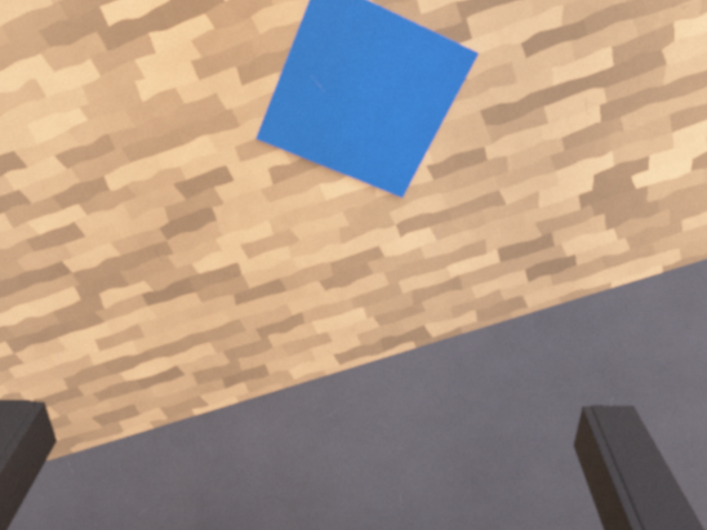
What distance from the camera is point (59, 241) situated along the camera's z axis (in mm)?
343

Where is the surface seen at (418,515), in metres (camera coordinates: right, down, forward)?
(0.047, 0.180, 0.465)

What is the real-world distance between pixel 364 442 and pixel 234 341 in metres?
0.116

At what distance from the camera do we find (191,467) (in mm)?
434

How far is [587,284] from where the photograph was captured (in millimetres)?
366

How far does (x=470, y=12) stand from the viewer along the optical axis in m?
0.288

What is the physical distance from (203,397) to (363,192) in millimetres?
169

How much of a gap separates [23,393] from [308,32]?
278 millimetres

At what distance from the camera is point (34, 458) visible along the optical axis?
119 mm

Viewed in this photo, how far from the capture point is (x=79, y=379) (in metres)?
0.392

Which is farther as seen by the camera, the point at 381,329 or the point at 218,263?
the point at 381,329

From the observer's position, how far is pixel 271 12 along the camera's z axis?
0.286m

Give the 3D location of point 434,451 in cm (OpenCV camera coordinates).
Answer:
(5.4, 12.5, 43.3)

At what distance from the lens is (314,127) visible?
0.312 metres

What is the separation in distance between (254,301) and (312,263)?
0.135 ft
